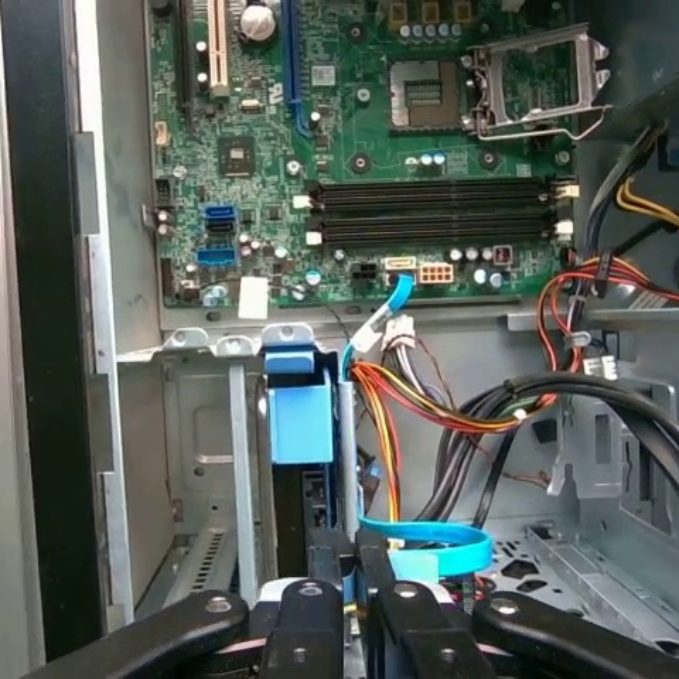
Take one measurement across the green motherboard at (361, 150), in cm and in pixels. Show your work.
Physical span: about 24.8 cm
Endpoints: (154, 154), (570, 147)
Apparent span = sqrt((570 - 154)^2 + (154 - 147)^2) = 416 px
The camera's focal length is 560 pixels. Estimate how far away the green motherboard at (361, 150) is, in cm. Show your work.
Depth = focal length * physical span / apparent span = 560 * 24.8 / 416 = 33.4 cm
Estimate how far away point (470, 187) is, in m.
0.330
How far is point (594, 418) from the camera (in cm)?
29.7
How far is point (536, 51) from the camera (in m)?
0.328
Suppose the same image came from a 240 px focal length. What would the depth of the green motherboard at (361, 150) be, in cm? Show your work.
Depth = focal length * physical span / apparent span = 240 * 24.8 / 416 = 14.3 cm
